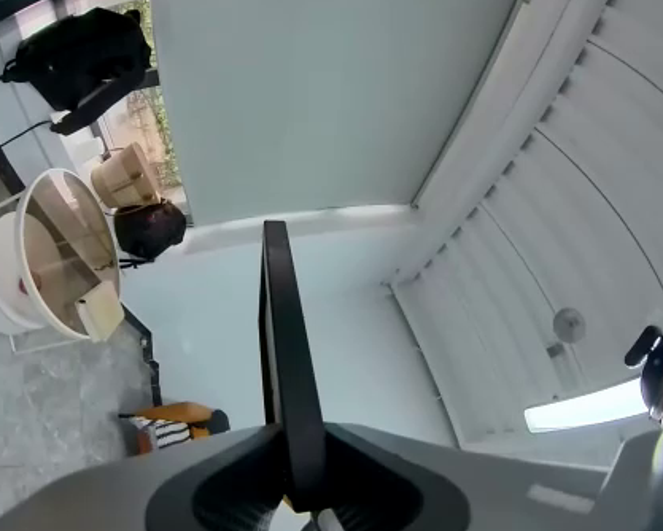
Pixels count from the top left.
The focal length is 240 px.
**Question:** Which object, the surface at (382, 202) or the surface at (420, 355), has more distance to the camera?
**Answer:** the surface at (420, 355)

**Question:** Tell me whether the surface at (126, 398) is closer to the camera than the surface at (220, 353). (Y/N)
**Answer:** Y

**Question:** Depth check: is the surface at (352, 306) in front of the surface at (517, 258) from the camera's point of view? (Y/N)
**Answer:** N

**Question:** Not the pixel distance, the real one: how far is the surface at (517, 258) from the surface at (220, 353), in m?
**Answer:** 2.52 m

**Question:** How much distance separates the camera from the surface at (396, 229), in m?
**Answer:** 1.90 m

